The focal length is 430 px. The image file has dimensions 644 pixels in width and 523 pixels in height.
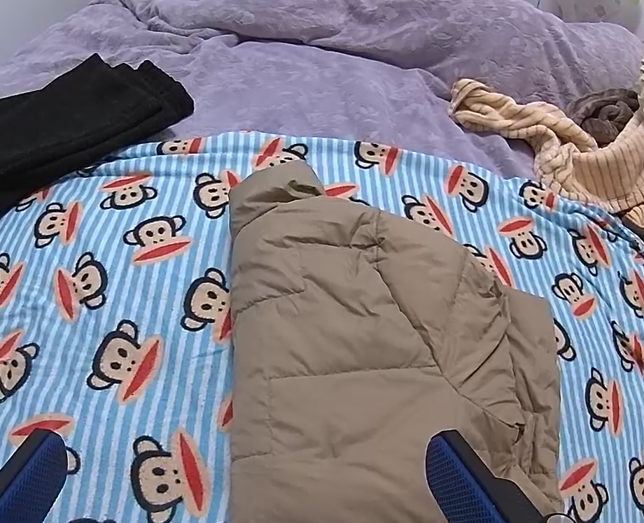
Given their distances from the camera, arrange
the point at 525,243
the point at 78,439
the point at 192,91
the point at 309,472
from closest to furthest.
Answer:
the point at 309,472, the point at 78,439, the point at 525,243, the point at 192,91

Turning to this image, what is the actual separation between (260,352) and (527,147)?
70.6 centimetres

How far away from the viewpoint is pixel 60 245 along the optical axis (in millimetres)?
465

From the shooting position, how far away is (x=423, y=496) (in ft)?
0.844

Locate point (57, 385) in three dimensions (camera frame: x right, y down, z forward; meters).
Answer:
(-0.263, 0.122, 0.361)

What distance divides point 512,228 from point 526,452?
381mm

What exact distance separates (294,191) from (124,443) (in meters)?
0.294

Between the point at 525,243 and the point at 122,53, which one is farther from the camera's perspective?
the point at 122,53

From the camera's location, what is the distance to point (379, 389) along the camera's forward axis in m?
0.308

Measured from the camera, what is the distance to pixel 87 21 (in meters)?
0.917

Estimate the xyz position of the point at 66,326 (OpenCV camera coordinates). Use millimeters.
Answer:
(-274, 67, 404)

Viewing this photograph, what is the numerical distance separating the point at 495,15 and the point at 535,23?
3.81 inches

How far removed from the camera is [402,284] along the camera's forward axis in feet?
1.183

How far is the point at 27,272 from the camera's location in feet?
1.427

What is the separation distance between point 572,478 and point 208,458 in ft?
1.284

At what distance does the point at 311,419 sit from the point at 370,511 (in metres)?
0.079

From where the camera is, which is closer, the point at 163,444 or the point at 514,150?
the point at 163,444

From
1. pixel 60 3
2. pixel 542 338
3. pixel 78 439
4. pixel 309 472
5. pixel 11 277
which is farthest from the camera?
pixel 60 3

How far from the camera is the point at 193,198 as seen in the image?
0.548m

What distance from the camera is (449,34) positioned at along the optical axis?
825 mm

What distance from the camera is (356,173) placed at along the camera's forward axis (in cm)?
62.1

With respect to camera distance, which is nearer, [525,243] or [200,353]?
[200,353]

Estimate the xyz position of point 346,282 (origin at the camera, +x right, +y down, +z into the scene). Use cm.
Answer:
(2.0, 1.7, 35.6)
